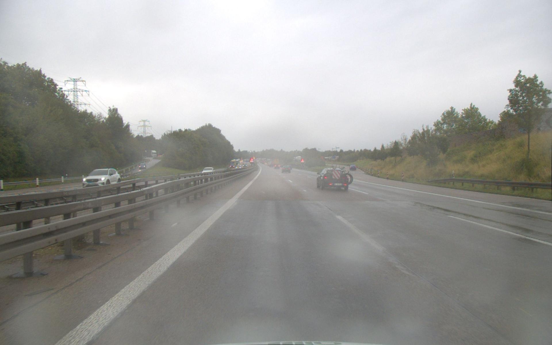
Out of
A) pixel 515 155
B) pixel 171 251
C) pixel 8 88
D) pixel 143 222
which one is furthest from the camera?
pixel 8 88

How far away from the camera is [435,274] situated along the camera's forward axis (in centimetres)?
650

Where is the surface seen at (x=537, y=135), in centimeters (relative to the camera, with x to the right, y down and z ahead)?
(2127, -270, 3845)

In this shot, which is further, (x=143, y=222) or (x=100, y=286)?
(x=143, y=222)

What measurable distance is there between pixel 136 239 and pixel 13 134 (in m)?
63.1

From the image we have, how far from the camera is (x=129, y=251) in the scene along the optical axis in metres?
8.26

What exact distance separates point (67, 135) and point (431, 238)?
77994mm

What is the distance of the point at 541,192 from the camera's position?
78.6 feet

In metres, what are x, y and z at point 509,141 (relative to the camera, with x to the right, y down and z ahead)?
(21.36, -2.50, 43.37)

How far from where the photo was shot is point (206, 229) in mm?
10745

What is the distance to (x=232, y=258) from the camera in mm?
7404

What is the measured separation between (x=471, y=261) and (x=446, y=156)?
177 ft

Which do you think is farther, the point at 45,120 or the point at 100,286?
the point at 45,120

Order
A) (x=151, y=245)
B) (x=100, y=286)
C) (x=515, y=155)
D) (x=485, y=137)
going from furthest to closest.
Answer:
(x=485, y=137) > (x=515, y=155) > (x=151, y=245) > (x=100, y=286)

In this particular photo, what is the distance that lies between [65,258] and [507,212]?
1298 cm

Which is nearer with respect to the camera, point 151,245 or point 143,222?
point 151,245

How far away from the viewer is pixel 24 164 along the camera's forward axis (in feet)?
214

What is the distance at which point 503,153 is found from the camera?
4026 centimetres

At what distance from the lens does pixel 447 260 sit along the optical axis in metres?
7.35

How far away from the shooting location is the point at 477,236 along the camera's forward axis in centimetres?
984

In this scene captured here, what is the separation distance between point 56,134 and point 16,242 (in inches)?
2901

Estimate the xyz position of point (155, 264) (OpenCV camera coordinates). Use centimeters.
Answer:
(-190, 138, 706)

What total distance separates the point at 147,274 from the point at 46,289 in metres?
1.28
